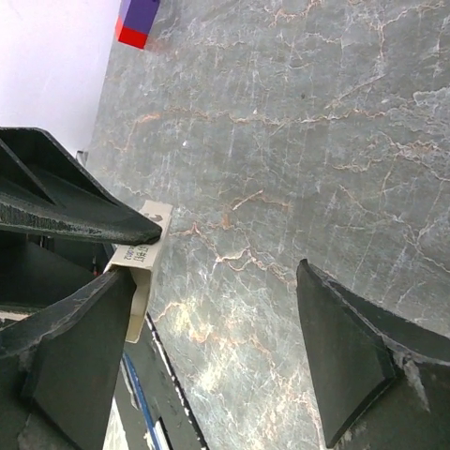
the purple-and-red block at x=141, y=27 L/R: left
